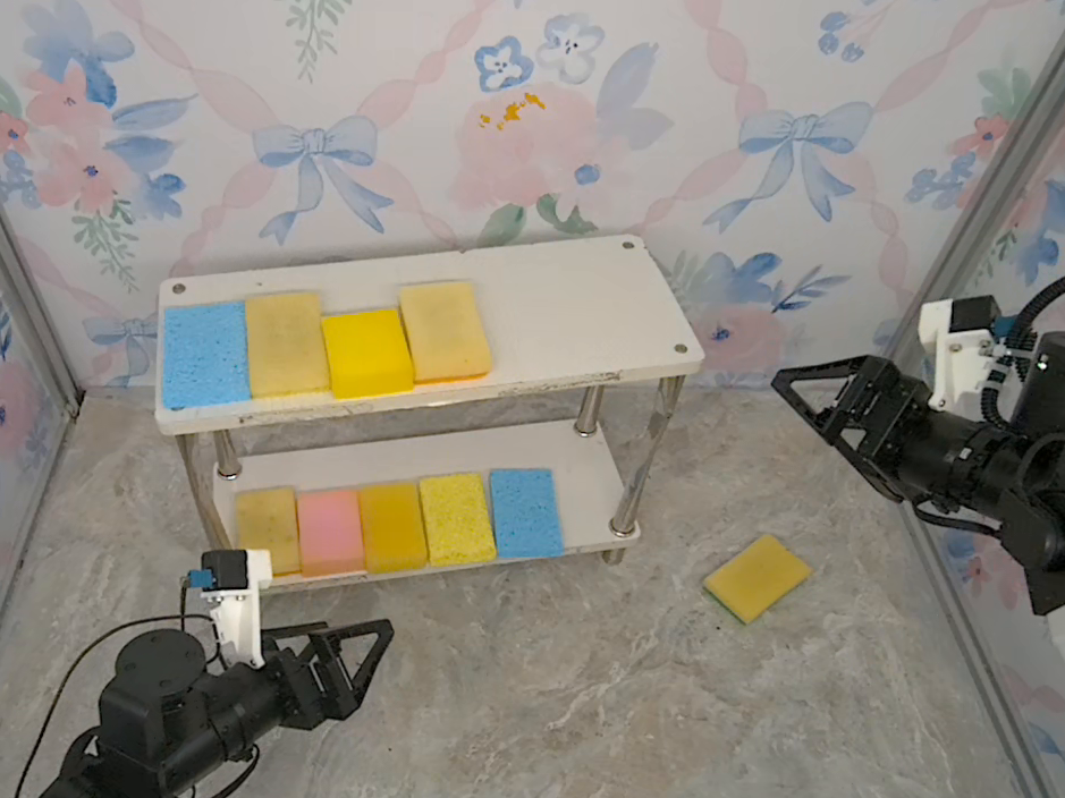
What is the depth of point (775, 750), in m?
0.902
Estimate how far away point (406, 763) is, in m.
0.893
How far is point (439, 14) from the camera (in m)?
0.878
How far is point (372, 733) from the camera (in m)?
0.915
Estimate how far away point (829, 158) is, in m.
0.990
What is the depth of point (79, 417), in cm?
122.1
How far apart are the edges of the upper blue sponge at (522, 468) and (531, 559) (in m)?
0.121
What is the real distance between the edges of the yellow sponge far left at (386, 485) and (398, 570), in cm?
11.0
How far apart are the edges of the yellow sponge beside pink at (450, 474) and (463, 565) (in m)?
0.119
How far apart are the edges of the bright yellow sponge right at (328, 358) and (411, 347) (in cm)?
7.4
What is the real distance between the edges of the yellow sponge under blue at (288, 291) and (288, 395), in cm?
11.5
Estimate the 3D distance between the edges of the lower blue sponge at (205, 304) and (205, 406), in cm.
11.8
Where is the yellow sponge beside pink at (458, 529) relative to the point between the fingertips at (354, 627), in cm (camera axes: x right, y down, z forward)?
9.9, -6.8, 26.5
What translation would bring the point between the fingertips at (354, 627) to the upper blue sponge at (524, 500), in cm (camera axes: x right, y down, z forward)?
17.9, -10.2, 29.4
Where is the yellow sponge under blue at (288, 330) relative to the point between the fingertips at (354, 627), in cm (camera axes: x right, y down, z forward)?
-6.4, -26.2, 5.0
